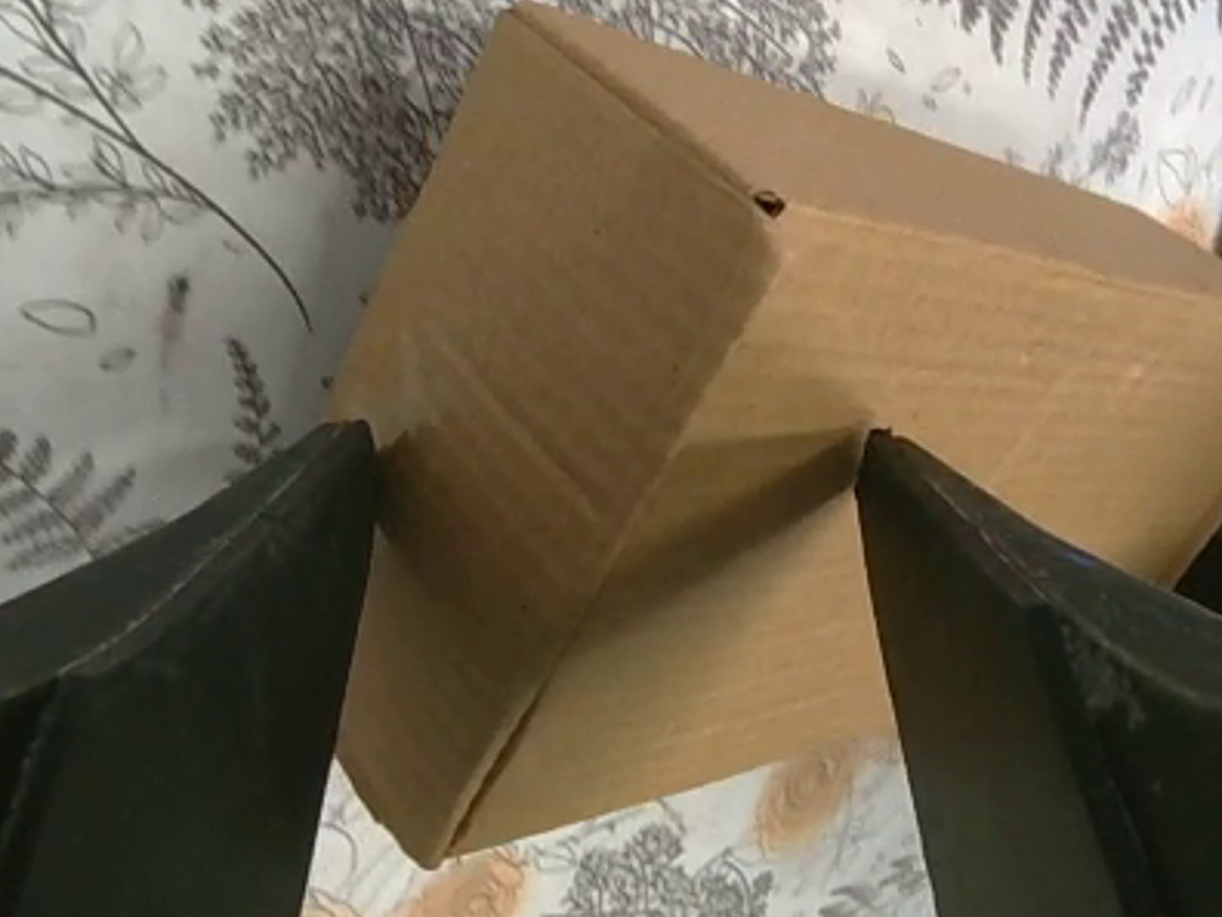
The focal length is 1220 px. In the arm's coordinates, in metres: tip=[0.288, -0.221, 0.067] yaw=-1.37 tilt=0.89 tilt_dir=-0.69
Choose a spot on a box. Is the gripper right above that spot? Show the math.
Box: at (677, 273)
Spot straight below the gripper: (619, 460)
Offset right in the image ≈ -0.008 m, ignoring height (the point only appears right of the landing spot because of the viewpoint)
Offset up in the image ≈ 0.031 m
Image right, in the arm's axes = (cos(yaw), sin(yaw)) = (cos(-1.37), sin(-1.37)) = (0.199, -0.980)
Image up, in the arm's axes = (-sin(yaw), cos(yaw)) = (0.980, 0.199)
Move = offset right × image right + offset up × image up = -0.008 × (0.199, -0.980) + 0.031 × (0.980, 0.199) = (0.029, 0.014) m
Goal = tip + move = (0.288, -0.221) + (0.029, 0.014) = (0.317, -0.207) m
Length of the move = √(0.029² + 0.014²) = 0.032 m
Lined up (within 0.02 m)? 0.032 ≥ 0.02, so no
